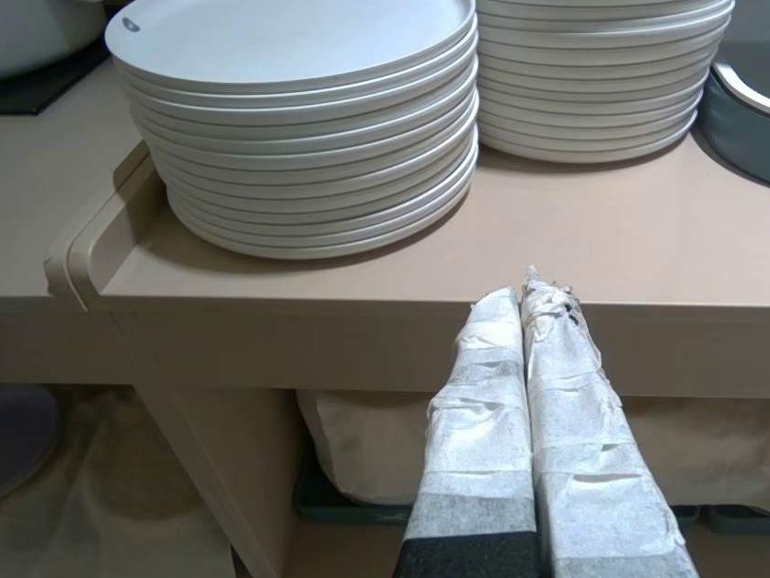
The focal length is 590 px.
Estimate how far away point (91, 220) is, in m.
0.386
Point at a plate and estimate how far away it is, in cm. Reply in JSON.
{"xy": [217, 47], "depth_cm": 34.0}
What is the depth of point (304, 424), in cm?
77.5
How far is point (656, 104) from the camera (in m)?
0.450
